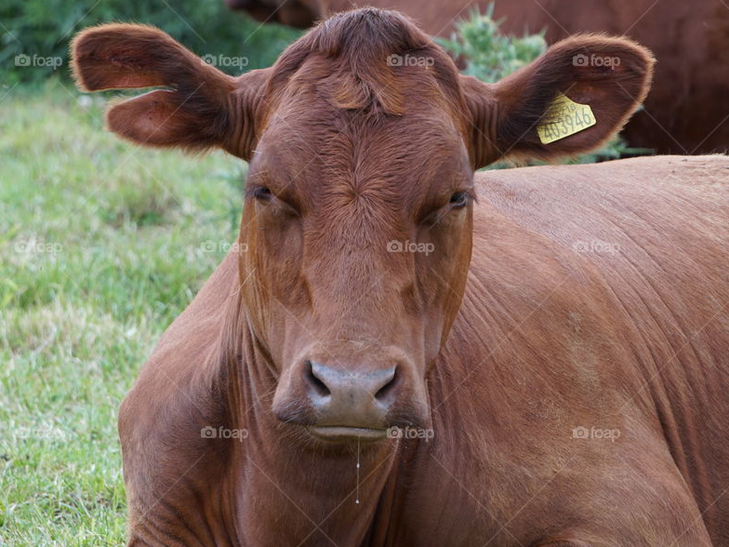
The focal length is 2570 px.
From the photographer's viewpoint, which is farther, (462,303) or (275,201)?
(462,303)

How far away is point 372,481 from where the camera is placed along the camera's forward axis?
24.3 feet

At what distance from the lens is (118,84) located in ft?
24.7

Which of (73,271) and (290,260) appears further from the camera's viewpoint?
(73,271)

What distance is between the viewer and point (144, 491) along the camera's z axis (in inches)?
309

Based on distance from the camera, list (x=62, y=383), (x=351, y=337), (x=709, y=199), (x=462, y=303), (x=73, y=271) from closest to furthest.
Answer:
1. (x=351, y=337)
2. (x=462, y=303)
3. (x=709, y=199)
4. (x=62, y=383)
5. (x=73, y=271)

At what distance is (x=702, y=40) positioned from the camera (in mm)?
15491

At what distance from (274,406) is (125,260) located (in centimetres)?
874

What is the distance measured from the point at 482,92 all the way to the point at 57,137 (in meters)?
12.7

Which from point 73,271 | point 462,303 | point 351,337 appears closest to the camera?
point 351,337

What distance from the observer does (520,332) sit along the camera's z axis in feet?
26.8

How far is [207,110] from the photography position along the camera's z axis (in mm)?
7528

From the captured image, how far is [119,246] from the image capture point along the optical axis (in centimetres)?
1567

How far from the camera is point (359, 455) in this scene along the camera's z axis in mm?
7240

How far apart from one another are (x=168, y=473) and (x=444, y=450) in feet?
2.75

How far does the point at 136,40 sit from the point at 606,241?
2.54 meters

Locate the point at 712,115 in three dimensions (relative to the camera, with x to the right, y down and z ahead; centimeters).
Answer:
(212, -96, 1558)

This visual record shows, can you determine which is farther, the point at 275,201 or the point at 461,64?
the point at 461,64

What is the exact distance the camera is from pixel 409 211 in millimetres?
6655

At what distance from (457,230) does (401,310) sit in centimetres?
60

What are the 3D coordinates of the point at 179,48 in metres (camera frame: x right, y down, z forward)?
(-0.53, -0.65, 7.40)

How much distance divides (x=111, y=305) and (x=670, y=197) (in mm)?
4794

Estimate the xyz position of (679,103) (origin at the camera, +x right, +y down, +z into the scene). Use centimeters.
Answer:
(192, -104, 1568)
